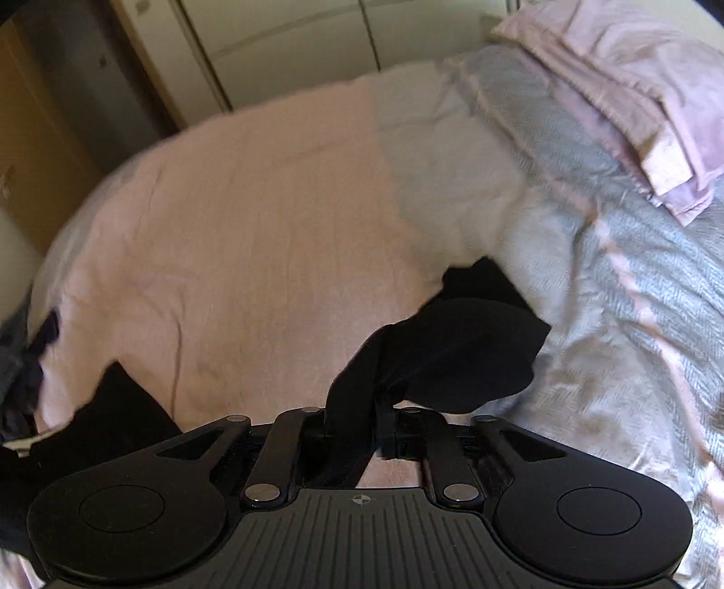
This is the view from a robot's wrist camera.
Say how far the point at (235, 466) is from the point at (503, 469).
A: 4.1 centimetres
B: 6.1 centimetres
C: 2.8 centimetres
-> B
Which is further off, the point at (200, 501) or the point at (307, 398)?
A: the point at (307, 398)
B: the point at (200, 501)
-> A
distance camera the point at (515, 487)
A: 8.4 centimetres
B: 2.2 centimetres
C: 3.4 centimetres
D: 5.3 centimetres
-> D
